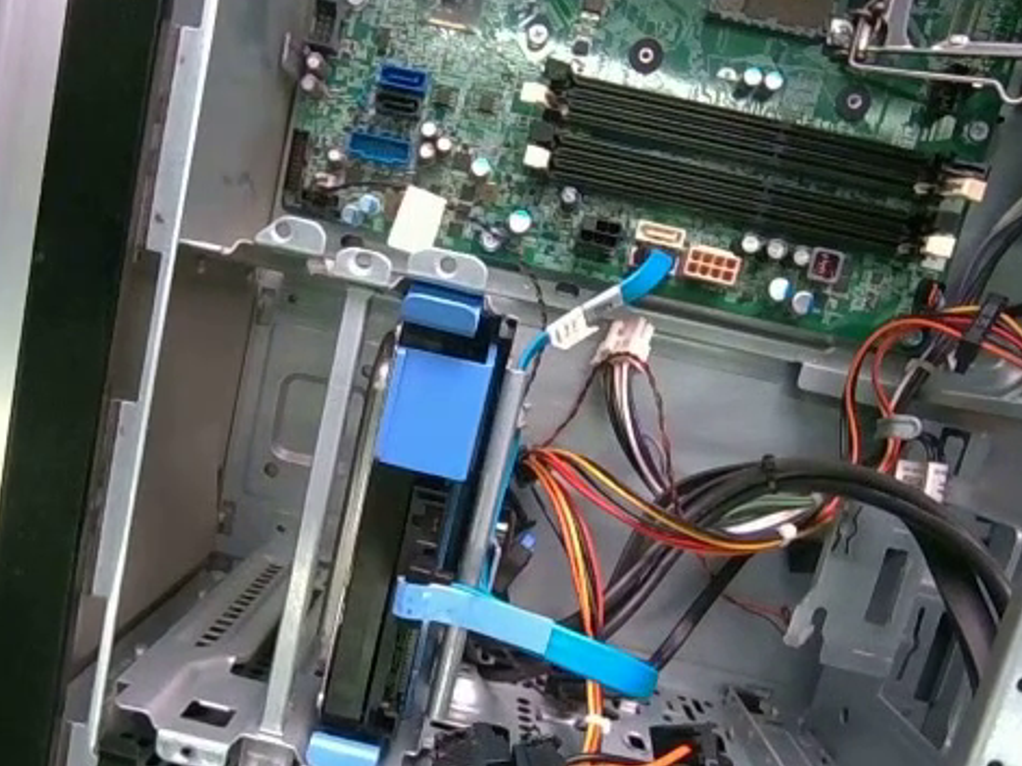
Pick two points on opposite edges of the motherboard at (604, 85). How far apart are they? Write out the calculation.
Physical size ≈ 24.4 cm
Opposite edges: (312, 27), (984, 162)
Size in pixels = √((984 − 312)² + (162 − 27)²) = 685 px
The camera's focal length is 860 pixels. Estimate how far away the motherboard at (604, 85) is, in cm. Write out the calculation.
Distance from the camera = focal length × physical size / size in pixels = 860 × 24.4 / 685 = 30.6 cm
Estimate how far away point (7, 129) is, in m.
0.341
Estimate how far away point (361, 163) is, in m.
0.317
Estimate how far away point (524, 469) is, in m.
0.319
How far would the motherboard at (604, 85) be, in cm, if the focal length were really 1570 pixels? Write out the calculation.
Distance from the camera = focal length × physical size / size in pixels = 1570 × 24.4 / 685 = 55.9 cm
